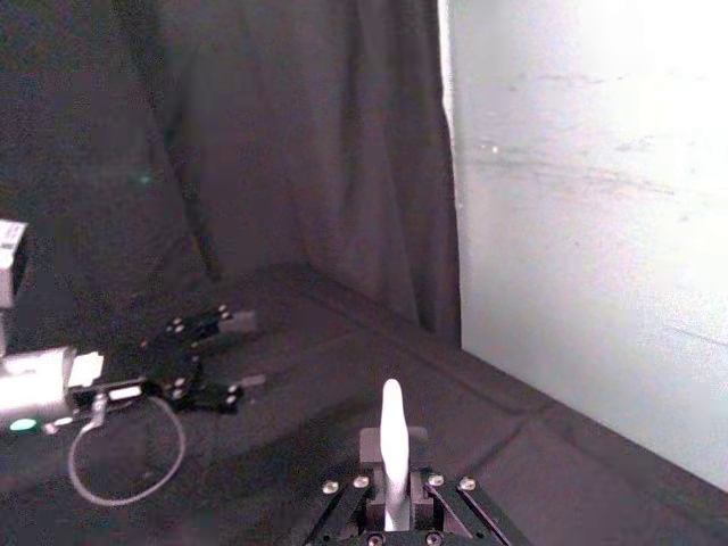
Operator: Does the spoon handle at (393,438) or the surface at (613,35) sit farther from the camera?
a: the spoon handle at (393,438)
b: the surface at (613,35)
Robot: b: the surface at (613,35)
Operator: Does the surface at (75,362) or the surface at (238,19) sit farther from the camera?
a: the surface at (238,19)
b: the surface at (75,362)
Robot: a: the surface at (238,19)
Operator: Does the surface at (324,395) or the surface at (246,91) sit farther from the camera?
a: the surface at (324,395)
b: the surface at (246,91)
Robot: b: the surface at (246,91)
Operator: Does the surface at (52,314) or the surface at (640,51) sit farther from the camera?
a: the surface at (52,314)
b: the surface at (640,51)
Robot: a: the surface at (52,314)
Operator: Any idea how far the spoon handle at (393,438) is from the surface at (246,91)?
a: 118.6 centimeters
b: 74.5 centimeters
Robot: b: 74.5 centimeters
